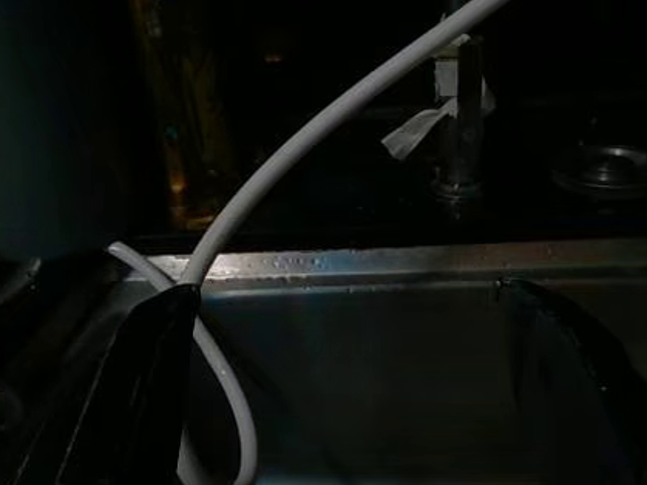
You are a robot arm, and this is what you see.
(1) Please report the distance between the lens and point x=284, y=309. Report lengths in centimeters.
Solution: 42.8
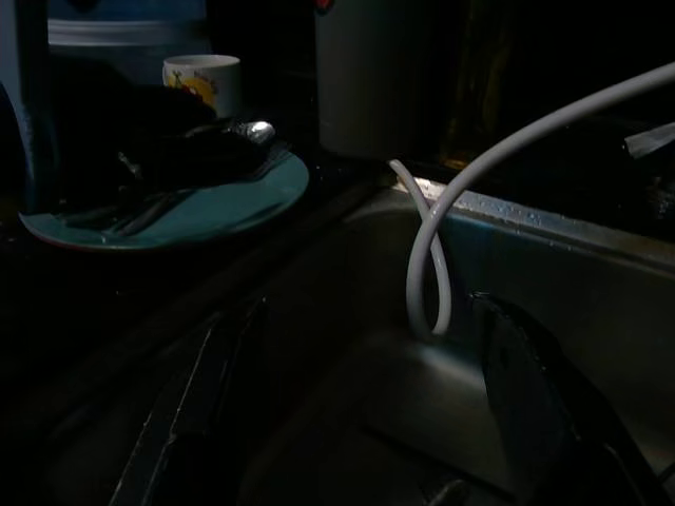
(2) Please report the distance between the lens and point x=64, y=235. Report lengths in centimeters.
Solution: 26.5
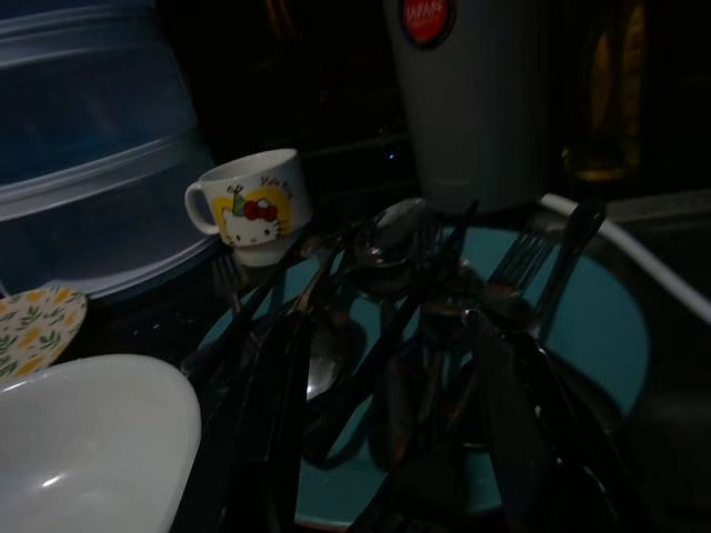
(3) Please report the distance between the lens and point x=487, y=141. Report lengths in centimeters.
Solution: 35.0
